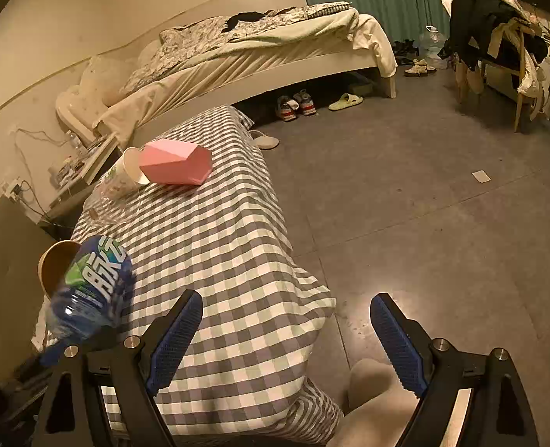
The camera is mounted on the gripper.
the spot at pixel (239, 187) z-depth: 10.5 in
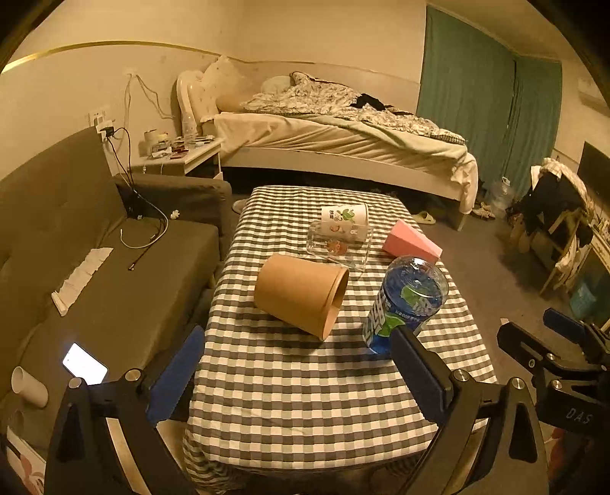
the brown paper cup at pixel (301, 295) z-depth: 9.3 in
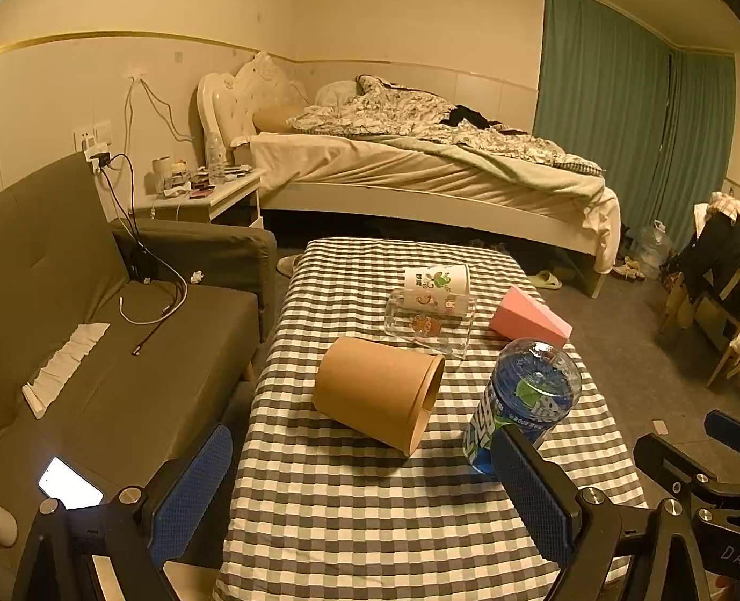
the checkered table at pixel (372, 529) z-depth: 8.1 in
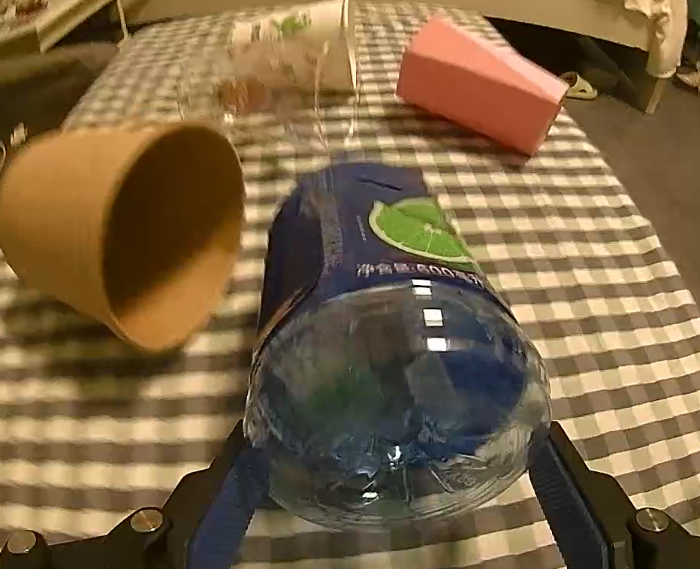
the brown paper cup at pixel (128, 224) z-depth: 8.4 in
